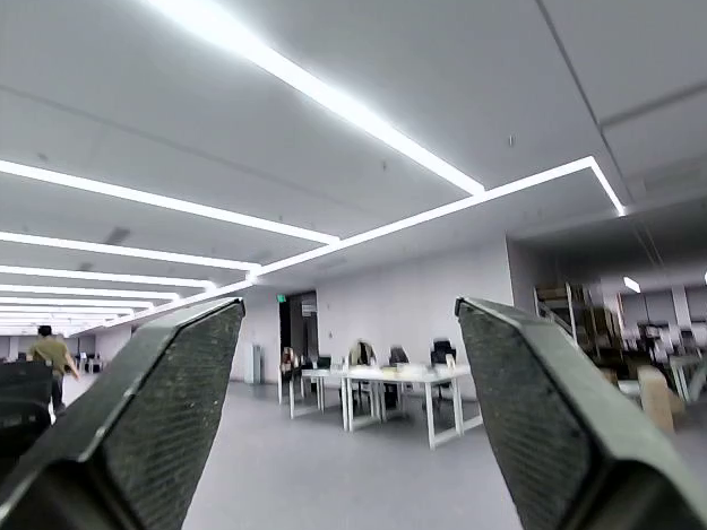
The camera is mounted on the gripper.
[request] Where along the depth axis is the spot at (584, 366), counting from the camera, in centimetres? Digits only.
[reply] 6.6
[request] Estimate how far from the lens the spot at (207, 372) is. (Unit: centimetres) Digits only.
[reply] 7.6
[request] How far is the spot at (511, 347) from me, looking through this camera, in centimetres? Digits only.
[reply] 7.4
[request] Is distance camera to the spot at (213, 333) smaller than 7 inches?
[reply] Yep.
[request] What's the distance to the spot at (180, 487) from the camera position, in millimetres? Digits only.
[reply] 69
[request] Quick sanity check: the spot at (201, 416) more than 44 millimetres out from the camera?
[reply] Yep.
